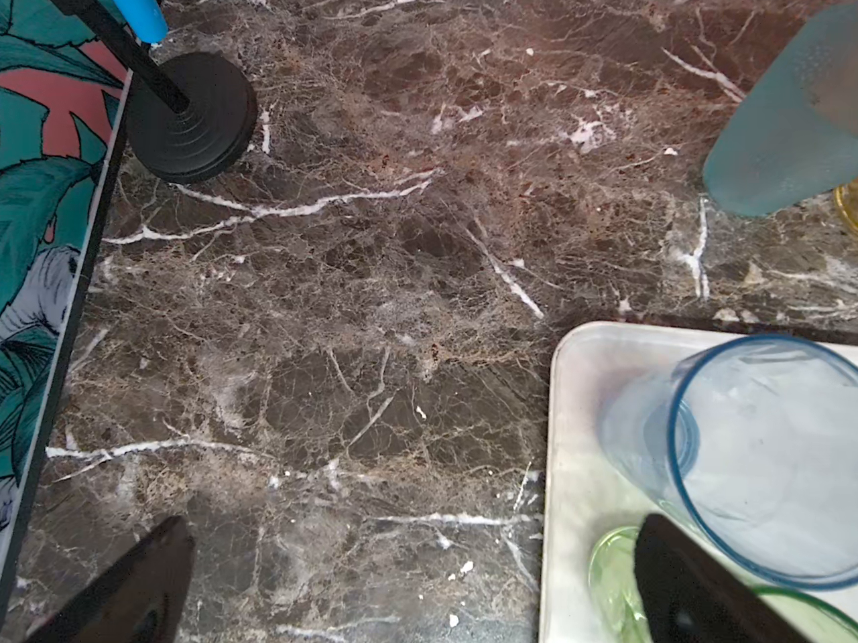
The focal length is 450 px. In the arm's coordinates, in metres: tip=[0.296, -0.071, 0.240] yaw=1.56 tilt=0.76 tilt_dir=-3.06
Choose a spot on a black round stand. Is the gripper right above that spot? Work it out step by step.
Black round stand: pixel (188, 146)
Spot straight below the gripper: (441, 459)
Gap right in the image ≈ -0.202 m
Gap up in the image ≈ 0.230 m
Image right, in the arm's axes = (cos(yaw), sin(yaw)) = (cos(1.56), sin(1.56)) = (0.011, 1.000)
Image up, in the arm's axes = (-sin(yaw), cos(yaw)) = (-1.000, 0.011)
Move = gap right × image right + gap up × image up = -0.202 × (0.011, 1.000) + 0.230 × (-1.000, 0.011) = (-0.232, -0.199) m
Target = tip + move = (0.296, -0.071) + (-0.232, -0.199) = (0.064, -0.270) m
Distance to move = √((-0.232)² + (-0.199)²) = 0.306 m
Lined up (within 0.02 m)? 0.306 ≥ 0.02, so no
